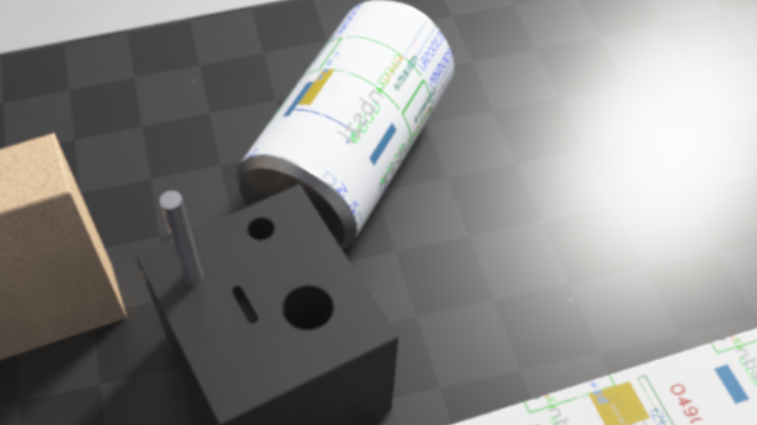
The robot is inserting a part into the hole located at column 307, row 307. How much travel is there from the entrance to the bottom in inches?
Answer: 1 inch.
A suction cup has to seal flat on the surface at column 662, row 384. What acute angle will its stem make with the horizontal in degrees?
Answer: 90°.
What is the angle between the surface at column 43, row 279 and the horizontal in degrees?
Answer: 90°.
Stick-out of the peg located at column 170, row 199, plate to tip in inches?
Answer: 2 inches.
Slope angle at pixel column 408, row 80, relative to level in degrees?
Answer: 44°.
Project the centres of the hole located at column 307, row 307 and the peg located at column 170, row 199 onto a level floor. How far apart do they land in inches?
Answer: 2 inches.
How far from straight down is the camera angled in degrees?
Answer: 36°.
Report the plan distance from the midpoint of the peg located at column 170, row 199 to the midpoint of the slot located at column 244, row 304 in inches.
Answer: 1 inch.
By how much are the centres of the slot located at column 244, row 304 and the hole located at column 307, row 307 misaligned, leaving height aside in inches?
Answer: 1 inch.
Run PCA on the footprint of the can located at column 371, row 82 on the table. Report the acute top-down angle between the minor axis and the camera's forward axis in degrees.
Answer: 64°.
